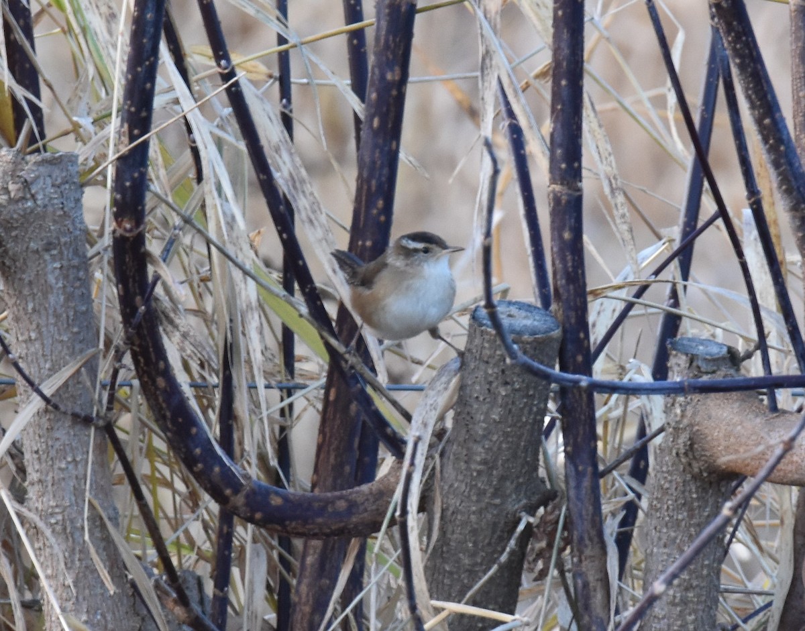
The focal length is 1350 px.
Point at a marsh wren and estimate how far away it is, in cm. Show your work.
Location: (402, 286)
Opposite edges: (351, 302), (463, 248)
Size in pixels = sqrt((463 - 351)**2 + (302 - 248)**2) = 124 px
Real size ~ 7.5 cm
Depth = focal length * real size / size in pixels = 1350 * 7.5 / 124 = 81.7 cm
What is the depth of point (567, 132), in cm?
60.8
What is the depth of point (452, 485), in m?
0.64
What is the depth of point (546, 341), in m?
0.62
